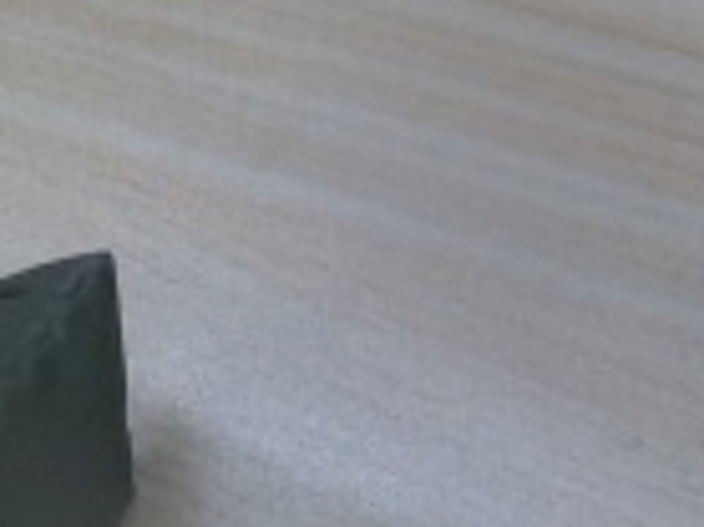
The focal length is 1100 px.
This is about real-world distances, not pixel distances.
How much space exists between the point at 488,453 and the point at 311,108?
0.047 meters

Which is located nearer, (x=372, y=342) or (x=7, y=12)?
(x=372, y=342)

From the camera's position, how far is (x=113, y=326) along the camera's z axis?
89mm

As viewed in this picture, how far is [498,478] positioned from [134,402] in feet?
0.124

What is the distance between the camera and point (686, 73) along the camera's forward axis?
0.130 metres

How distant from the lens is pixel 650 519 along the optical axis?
0.344 ft

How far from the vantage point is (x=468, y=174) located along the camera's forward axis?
0.410 feet

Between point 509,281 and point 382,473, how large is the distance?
0.025 m

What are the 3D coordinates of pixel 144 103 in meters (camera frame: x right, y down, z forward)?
(-0.024, -0.019, 0.132)

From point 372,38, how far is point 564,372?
4.9 cm

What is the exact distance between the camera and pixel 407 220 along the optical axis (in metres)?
0.123

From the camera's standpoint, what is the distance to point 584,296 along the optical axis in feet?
0.383

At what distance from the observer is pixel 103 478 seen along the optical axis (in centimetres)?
8.7

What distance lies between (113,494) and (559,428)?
4.3cm

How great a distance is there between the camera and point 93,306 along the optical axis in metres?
0.085

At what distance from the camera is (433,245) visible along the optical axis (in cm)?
12.1

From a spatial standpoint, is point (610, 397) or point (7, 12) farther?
point (7, 12)

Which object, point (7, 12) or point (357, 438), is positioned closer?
point (357, 438)

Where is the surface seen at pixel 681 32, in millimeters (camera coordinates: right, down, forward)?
(41, -28, 133)

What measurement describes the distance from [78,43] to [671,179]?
73 mm

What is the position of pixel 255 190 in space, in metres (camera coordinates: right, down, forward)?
(-0.011, -0.008, 0.126)
